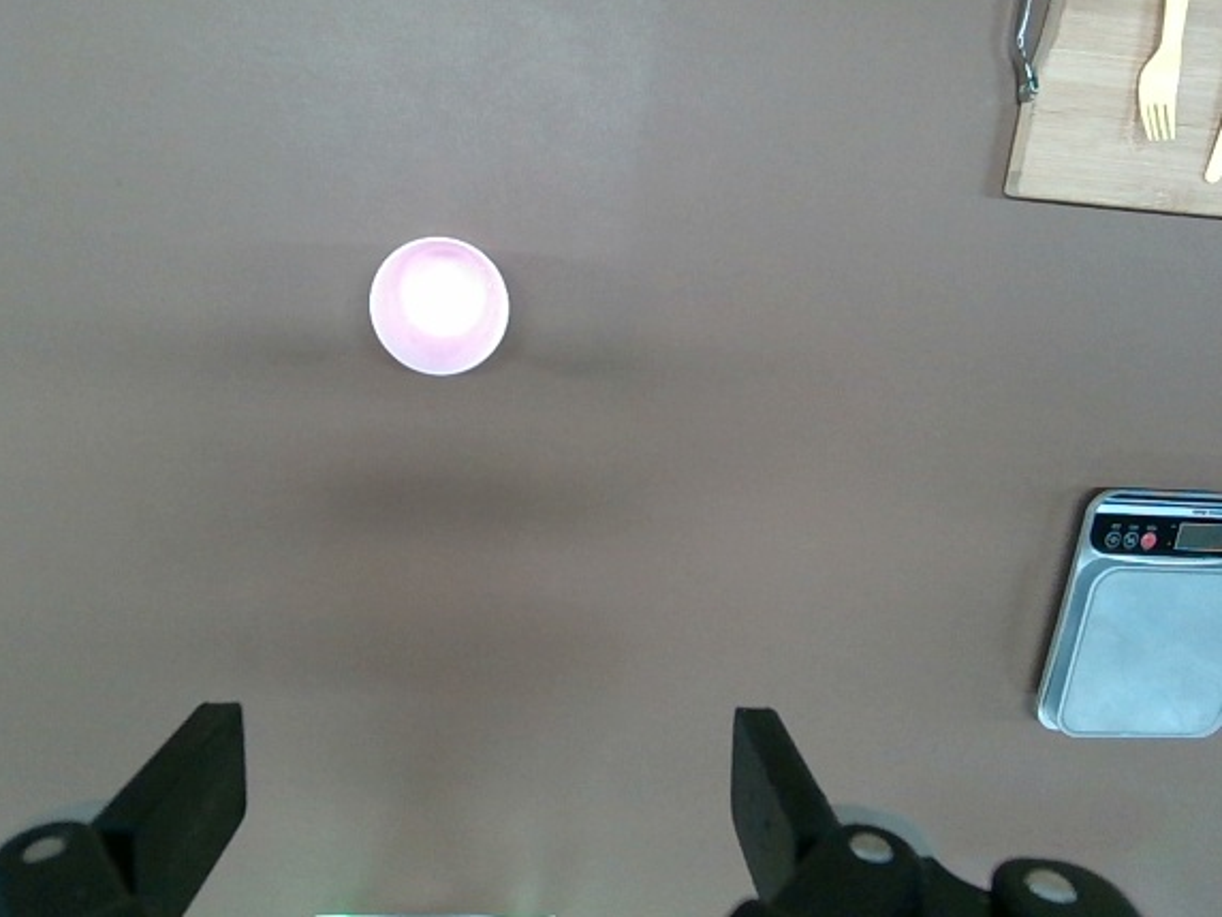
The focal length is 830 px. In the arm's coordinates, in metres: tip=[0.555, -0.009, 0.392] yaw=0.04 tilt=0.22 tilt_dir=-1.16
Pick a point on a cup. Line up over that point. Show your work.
Cup: at (439, 304)
Where the gripper would land: (479, 360)
Error right in the image ≈ -0.022 m
Error up in the image ≈ 0.028 m
Image right, in the arm's axes = (cos(yaw), sin(yaw)) = (cos(0.04), sin(0.04)) = (0.999, 0.040)
Image up, in the arm's axes = (-sin(yaw), cos(yaw)) = (-0.040, 0.999)
Move = error right · image right + error up · image up = -0.022 · (0.999, 0.040) + 0.028 · (-0.040, 0.999) = (-0.023, 0.027) m
Goal = tip + move = (0.555, -0.009) + (-0.023, 0.027) = (0.532, 0.018) m
Length of the move = √((-0.023)² + 0.027²) = 0.035 m
Lined up before the move (within 0.02 m)? 0.035 ≥ 0.02, so no
